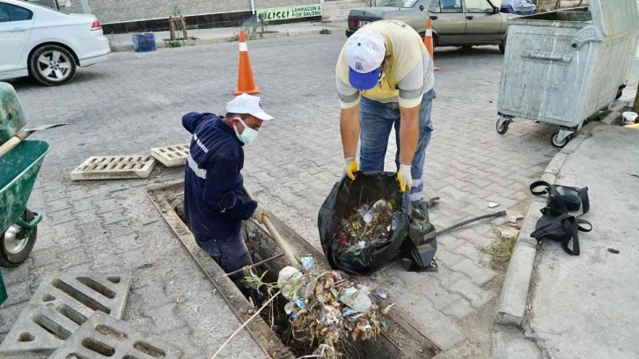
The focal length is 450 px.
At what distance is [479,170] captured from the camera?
14.9 ft

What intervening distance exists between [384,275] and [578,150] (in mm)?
2983

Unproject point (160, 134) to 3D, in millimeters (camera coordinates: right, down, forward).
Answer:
(-2013, -574, 5656)

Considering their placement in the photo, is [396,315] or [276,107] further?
[276,107]

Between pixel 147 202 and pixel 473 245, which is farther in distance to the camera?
pixel 147 202

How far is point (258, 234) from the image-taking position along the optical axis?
11.9 ft

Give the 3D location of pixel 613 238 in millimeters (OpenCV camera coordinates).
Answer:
(2090, 422, 3170)

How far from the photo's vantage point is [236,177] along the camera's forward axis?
275cm

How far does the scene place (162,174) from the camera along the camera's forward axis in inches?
178

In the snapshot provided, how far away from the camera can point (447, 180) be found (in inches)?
170

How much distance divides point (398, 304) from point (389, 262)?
1.37 feet

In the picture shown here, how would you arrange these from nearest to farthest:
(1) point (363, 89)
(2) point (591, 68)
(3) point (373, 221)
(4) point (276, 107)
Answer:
(1) point (363, 89), (3) point (373, 221), (2) point (591, 68), (4) point (276, 107)

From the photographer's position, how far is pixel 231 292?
2.79m

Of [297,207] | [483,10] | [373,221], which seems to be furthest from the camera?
[483,10]

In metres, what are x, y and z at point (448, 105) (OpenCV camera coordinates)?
(1.97, -1.13, 6.80)

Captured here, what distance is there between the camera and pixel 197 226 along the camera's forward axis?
9.85 ft

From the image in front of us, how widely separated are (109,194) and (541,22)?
15.4 ft

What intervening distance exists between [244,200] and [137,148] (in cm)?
297

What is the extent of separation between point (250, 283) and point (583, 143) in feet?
13.0

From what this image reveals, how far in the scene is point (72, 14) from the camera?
823cm

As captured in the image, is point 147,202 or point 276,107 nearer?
point 147,202

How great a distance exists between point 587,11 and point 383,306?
527 cm

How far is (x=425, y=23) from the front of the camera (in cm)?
967
